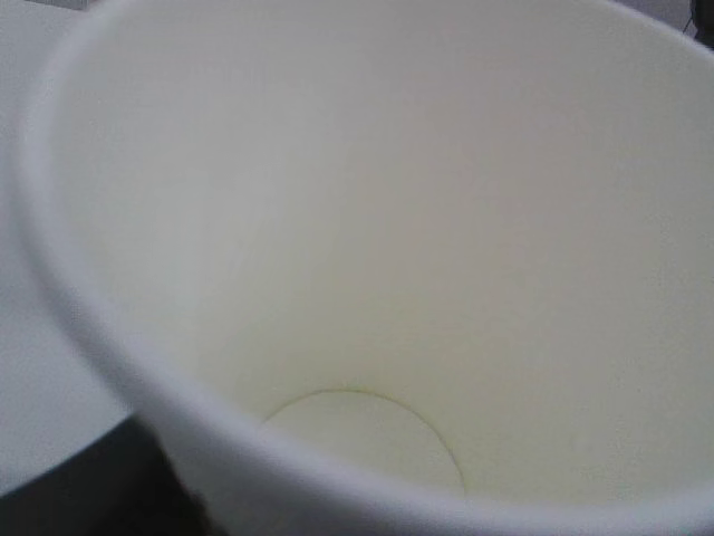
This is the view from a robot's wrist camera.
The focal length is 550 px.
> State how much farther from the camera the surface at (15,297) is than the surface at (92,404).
0.031 m
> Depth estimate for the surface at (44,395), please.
0.202 m
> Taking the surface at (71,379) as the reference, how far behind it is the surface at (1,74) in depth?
0.173 m
